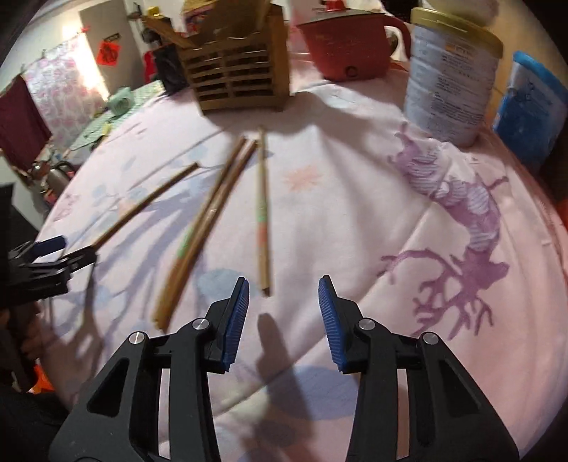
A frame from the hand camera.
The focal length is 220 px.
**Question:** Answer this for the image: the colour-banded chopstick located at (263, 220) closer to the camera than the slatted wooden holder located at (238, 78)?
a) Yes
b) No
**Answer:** a

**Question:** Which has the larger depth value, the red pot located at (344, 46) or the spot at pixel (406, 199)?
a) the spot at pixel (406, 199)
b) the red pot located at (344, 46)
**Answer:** b

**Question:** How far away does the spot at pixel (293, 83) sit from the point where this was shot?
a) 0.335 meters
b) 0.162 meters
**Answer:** a

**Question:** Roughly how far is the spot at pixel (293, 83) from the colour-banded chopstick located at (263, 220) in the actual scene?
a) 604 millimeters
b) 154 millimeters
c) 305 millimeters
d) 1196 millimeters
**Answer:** c

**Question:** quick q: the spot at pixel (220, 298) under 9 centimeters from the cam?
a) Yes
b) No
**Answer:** b

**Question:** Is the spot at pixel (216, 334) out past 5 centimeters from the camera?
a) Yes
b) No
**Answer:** a

